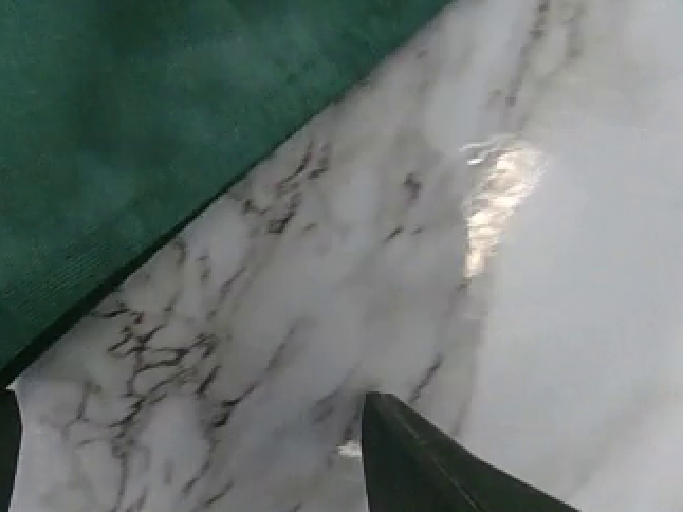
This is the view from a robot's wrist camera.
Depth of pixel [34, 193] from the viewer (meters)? About 0.136 m from the camera.
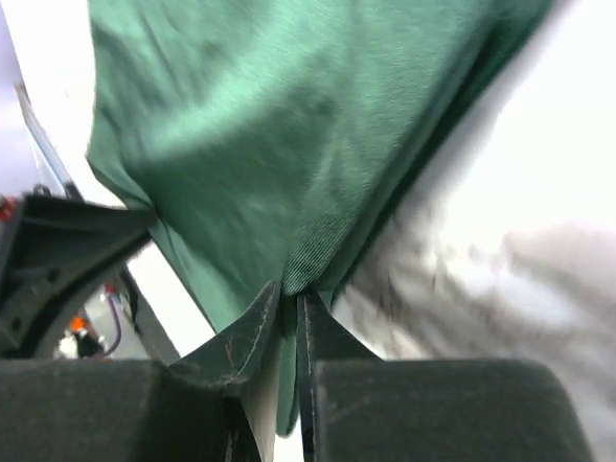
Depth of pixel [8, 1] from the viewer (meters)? About 0.436 m from the camera.
